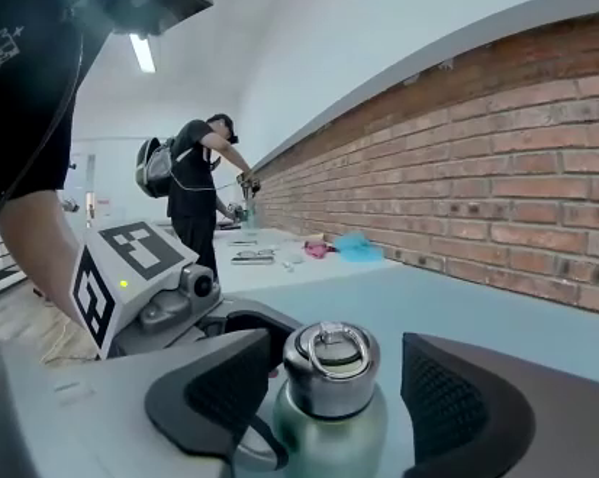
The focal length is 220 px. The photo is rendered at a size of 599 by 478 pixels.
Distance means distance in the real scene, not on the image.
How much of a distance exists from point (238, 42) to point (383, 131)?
279.7 cm

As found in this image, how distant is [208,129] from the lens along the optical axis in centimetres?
116.2

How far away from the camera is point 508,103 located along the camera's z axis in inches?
13.41

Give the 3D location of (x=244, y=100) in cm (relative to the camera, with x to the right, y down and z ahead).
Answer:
(-83.0, -195.9, 284.6)

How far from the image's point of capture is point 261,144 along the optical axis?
1974mm

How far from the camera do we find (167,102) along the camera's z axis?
10.283 ft

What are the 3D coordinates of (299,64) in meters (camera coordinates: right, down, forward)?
(-0.031, -1.061, 1.139)

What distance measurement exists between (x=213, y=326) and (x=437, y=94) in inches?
31.10

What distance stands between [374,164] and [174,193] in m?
1.103

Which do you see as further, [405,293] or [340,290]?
[340,290]

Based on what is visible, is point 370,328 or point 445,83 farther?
point 445,83

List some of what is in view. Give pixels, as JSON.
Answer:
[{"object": "bottle", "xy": [329, 435]}]

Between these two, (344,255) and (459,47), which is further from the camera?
(344,255)

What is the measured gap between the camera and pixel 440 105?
20.47 inches

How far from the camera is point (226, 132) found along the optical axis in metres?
1.485

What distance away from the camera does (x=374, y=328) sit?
355 mm

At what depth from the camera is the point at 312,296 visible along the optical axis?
515mm

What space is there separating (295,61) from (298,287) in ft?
4.644
